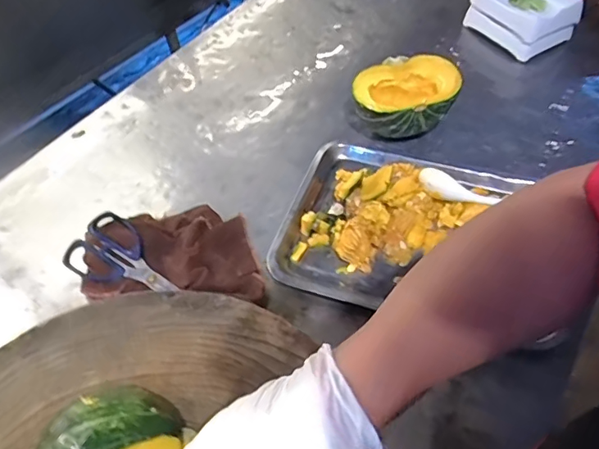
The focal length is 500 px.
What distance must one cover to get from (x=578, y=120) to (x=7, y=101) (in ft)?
5.45

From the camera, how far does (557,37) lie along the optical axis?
2.596ft

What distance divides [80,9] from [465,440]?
4.839 ft

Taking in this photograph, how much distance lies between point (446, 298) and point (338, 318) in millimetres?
306

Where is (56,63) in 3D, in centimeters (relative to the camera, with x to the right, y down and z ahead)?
(-75.4, -49.9, 158.2)

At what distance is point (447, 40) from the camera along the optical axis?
0.84 m

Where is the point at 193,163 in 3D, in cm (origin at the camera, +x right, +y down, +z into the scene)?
(-15.4, -8.9, 73.6)

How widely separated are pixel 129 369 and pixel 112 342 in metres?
0.04

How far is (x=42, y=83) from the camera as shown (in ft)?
5.32

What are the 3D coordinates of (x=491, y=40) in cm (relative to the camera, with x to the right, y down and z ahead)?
(32.3, -31.0, 82.7)

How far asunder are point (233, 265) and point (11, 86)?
4.569ft

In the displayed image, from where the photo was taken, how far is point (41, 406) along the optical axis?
1.399 feet

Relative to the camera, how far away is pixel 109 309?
0.48m

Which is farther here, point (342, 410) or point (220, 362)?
point (220, 362)

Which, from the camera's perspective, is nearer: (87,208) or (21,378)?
(21,378)

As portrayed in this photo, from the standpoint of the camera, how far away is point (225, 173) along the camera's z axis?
2.354ft

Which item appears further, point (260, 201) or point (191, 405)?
point (260, 201)

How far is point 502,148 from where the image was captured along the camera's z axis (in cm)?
71.8

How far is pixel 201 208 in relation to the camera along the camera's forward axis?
677 millimetres

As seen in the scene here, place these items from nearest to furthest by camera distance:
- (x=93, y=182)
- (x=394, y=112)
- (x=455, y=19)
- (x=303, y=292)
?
(x=303, y=292) < (x=394, y=112) < (x=93, y=182) < (x=455, y=19)

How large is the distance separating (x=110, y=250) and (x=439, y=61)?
0.51 meters

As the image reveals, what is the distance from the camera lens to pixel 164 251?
62.1 centimetres

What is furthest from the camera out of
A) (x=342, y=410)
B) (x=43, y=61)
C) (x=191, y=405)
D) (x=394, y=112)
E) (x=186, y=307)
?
(x=43, y=61)
